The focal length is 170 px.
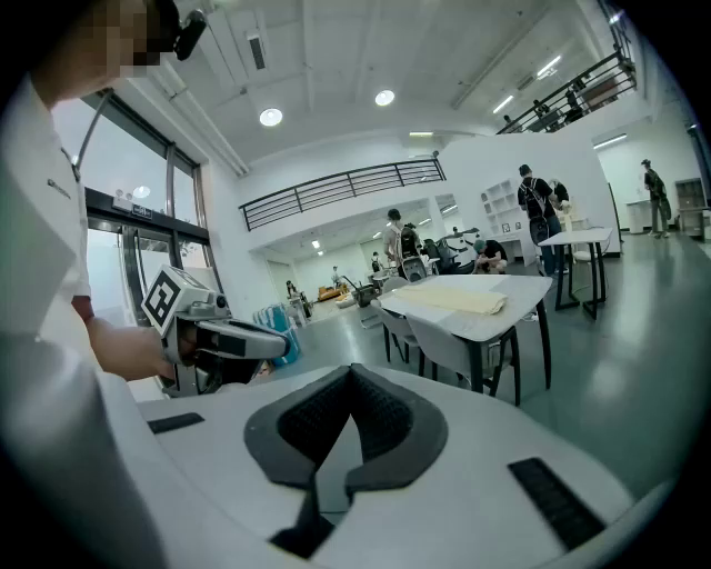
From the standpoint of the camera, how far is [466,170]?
12.027 feet

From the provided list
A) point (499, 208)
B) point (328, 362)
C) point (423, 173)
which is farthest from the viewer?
point (423, 173)

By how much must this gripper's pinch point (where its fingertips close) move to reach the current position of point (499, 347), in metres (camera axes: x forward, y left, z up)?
(0.409, -0.592, -0.208)

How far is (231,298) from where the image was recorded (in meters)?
2.923

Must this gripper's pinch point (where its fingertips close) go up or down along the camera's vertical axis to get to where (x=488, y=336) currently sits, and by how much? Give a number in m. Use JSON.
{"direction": "down", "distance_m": 0.130}

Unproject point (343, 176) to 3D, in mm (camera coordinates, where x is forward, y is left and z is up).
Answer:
(4368, 240, 3044)

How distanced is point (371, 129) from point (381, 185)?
2070mm

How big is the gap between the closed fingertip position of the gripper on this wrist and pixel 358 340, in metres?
2.695

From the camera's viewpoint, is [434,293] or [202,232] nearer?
[434,293]

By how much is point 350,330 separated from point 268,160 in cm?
524.3

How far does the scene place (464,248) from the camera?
12.918ft

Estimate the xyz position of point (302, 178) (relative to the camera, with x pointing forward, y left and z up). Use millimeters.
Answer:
(4220, 1400, 2932)

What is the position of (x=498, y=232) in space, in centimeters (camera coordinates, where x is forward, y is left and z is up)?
(347.3, -380.9, 127.7)

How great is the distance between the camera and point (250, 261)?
4030mm

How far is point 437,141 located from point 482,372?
9.064m

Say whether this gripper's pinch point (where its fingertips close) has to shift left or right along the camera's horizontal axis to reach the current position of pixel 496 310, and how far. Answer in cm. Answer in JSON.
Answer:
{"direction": "right", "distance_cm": 57.8}

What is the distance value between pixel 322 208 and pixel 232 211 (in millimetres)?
2344

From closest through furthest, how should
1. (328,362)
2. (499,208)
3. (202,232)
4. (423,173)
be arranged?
(328,362)
(202,232)
(499,208)
(423,173)

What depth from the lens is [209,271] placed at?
2782 millimetres

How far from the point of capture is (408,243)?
7.410ft

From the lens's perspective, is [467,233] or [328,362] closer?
[328,362]

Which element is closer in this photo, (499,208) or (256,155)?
(499,208)

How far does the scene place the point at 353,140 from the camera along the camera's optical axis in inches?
172.28

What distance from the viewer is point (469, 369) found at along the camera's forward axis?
56.4cm

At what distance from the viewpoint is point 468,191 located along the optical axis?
3.913 m

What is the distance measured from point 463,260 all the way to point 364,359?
3.732m

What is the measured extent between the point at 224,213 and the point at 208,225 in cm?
55.9
